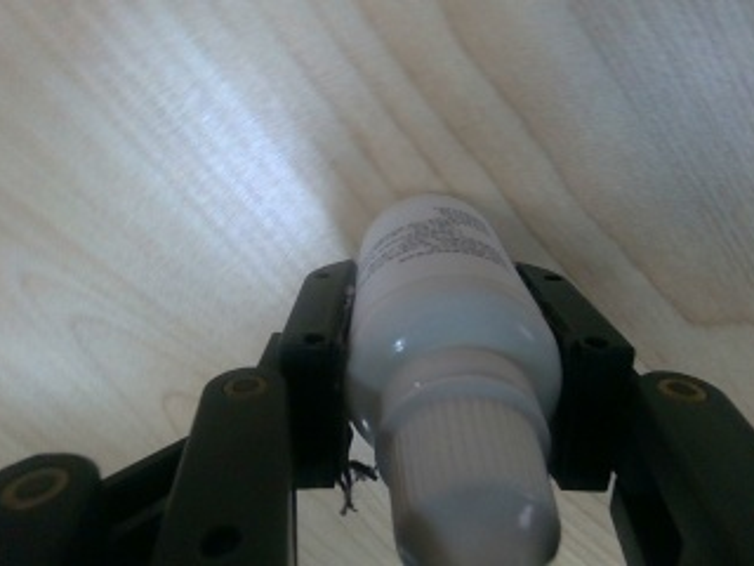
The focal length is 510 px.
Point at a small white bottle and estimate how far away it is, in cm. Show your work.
Pixel: (437, 307)
Edges: (347, 379), (561, 379)
Apparent size = 561 - 347 = 214 px
Physical size ≈ 3.1 cm
Distance = focal length * physical size / apparent size = 510 * 3.1 / 214 = 7.4 cm
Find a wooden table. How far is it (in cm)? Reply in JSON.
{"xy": [95, 178], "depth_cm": 11.3}
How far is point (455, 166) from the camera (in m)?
0.110
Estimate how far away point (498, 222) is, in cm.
11.5
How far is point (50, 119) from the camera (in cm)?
10.8
